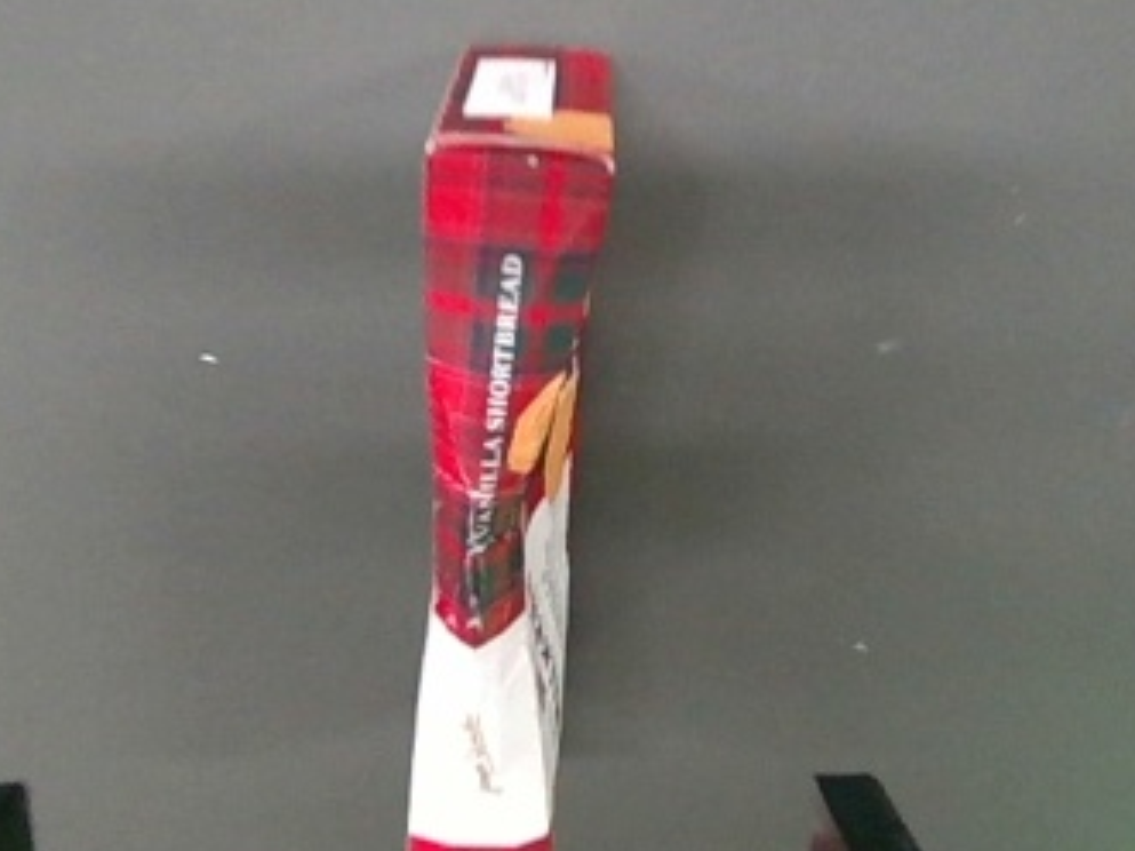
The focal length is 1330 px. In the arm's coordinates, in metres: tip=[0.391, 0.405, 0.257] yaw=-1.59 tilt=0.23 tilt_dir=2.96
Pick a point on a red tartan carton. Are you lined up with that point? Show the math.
Red tartan carton: at (519, 156)
Going straight down, the gripper lands at: (476, 333)
Offset right in the picture ≈ 0.010 m
Offset up in the picture ≈ 0.040 m
Picture right, in the arm's axes = (cos(yaw), sin(yaw)) = (cos(-1.59), sin(-1.59)) = (-0.019, -1.000)
Picture up, in the arm's axes = (-sin(yaw), cos(yaw)) = (1.000, -0.019)
Move = offset right · picture right + offset up · picture up = 0.010 · (-0.019, -1.000) + 0.040 · (1.000, -0.019) = (0.040, -0.011) m
Target = tip + move = (0.391, 0.405) + (0.040, -0.011) = (0.431, 0.394) m
Length of the move = √(0.040² + (-0.011)²) = 0.041 m
Lined up (within 0.02 m)? 0.041 ≥ 0.02, so no
